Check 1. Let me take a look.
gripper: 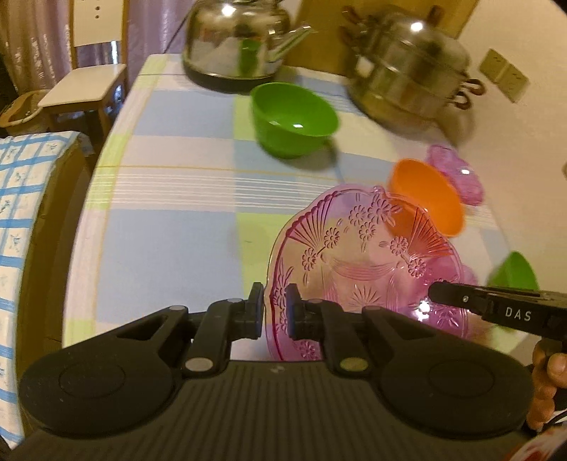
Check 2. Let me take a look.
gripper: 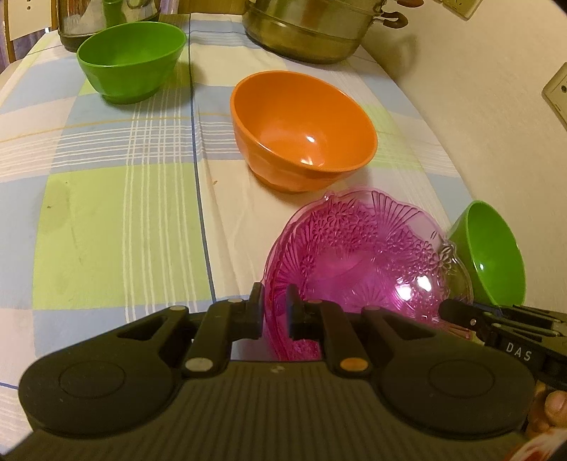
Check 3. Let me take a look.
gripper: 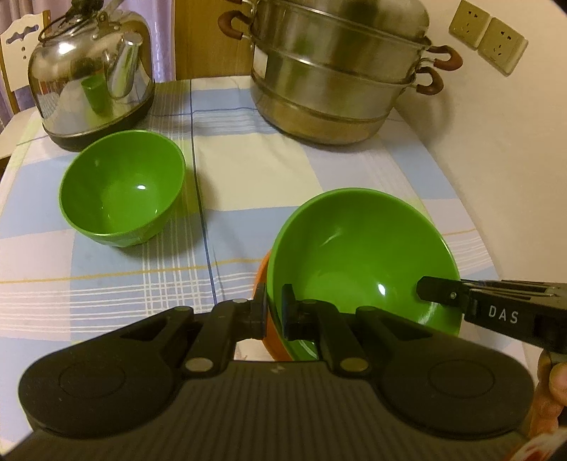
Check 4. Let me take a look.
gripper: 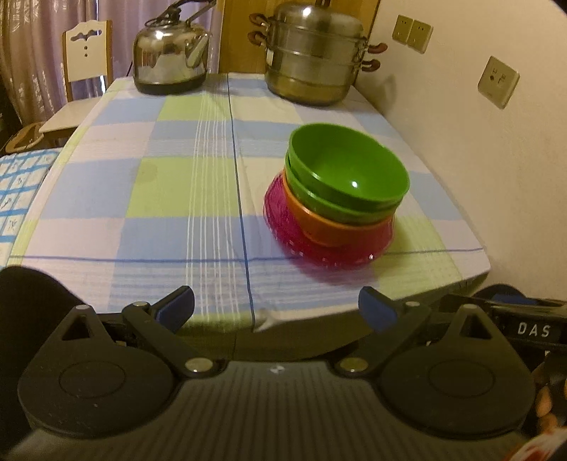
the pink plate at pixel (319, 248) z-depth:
0.320 metres
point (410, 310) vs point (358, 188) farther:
Point (358, 188)
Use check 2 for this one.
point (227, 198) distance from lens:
0.260 metres
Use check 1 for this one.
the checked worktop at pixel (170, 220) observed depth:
0.317 metres
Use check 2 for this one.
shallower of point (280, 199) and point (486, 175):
Point (280, 199)
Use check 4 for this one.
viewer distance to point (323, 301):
0.316 metres
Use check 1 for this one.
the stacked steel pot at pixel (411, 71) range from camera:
0.431 metres
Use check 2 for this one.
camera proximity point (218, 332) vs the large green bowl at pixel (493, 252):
Point (218, 332)
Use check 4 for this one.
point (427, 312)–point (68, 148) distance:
0.653 metres
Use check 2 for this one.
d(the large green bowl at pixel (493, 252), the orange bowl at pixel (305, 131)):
0.311 metres
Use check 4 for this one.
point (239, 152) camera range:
0.491 metres
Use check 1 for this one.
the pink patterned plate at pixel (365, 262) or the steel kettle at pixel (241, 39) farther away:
The steel kettle
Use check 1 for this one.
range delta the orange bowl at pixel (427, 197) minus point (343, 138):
-0.091 metres
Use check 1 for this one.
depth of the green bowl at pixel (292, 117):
0.454 metres
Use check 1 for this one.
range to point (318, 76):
0.635 metres
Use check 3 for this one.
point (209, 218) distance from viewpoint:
0.321 metres
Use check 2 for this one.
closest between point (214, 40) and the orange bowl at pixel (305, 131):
The orange bowl at pixel (305, 131)
